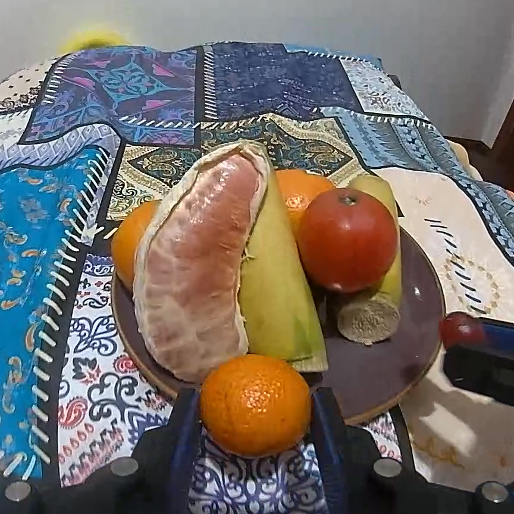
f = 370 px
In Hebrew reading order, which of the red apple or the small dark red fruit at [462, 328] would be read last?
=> the red apple
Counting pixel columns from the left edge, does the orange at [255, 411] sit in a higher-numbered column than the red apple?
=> no
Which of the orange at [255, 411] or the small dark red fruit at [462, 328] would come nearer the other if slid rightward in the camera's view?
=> the orange
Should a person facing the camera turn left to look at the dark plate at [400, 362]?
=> yes
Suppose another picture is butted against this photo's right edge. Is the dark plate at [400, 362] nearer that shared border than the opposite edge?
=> yes
